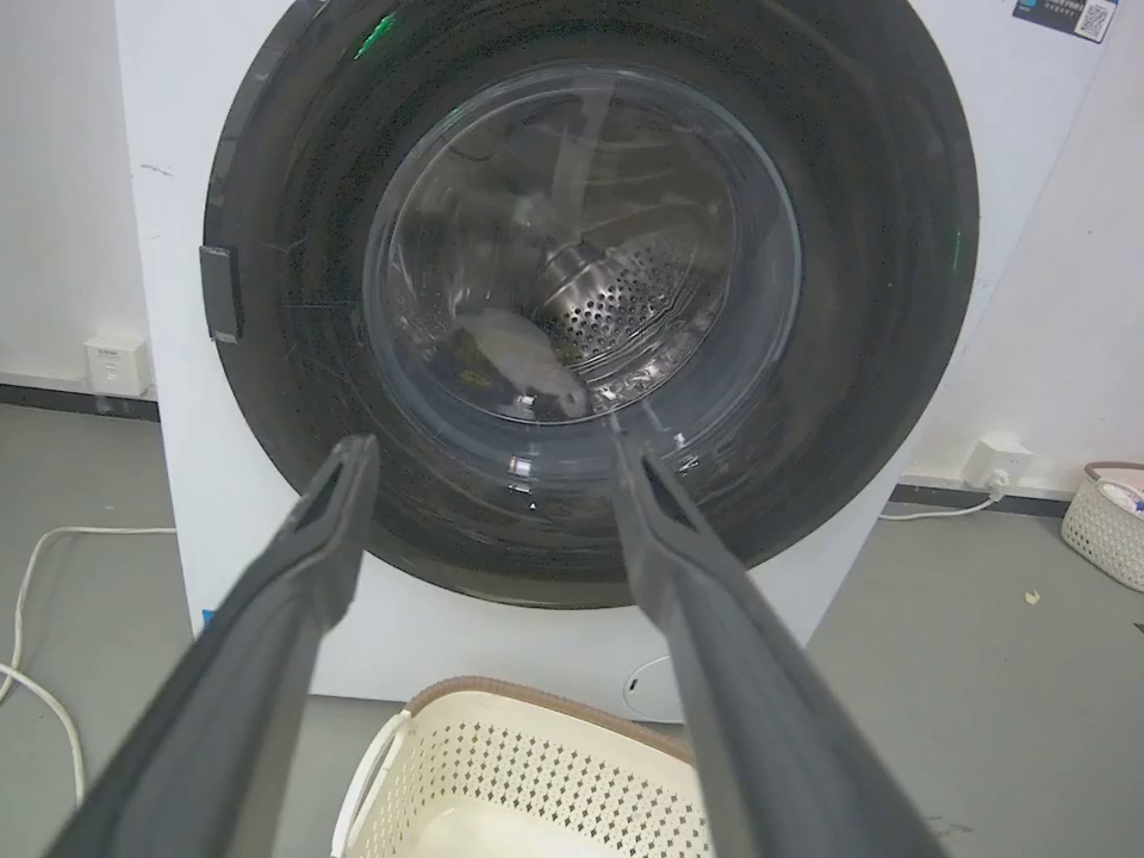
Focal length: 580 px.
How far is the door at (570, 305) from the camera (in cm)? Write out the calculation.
Actual size ~ 47.2 cm
Endpoints: (229, 305), (967, 305)
Apparent size = 967 - 229 = 738 px
Depth = focal length * actual size / apparent size = 580 * 47.2 / 738 = 37.1 cm
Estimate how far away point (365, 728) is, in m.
0.618
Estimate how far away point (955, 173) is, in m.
0.320
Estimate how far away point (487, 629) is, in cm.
57.0
